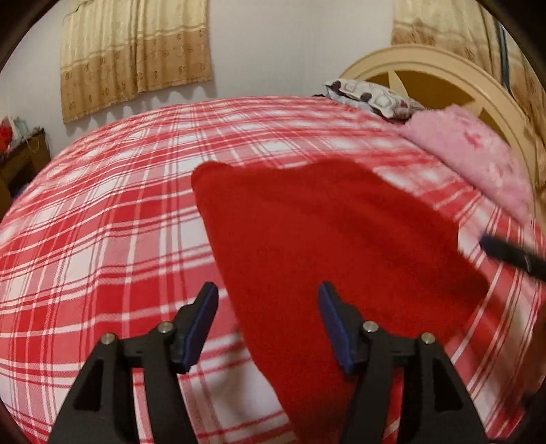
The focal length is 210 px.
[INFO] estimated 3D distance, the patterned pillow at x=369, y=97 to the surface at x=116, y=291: 44 inches
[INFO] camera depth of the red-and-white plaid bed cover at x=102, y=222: 8 inches
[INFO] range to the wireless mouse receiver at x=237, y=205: not in the image
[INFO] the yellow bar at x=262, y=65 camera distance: can't see any yellow bar
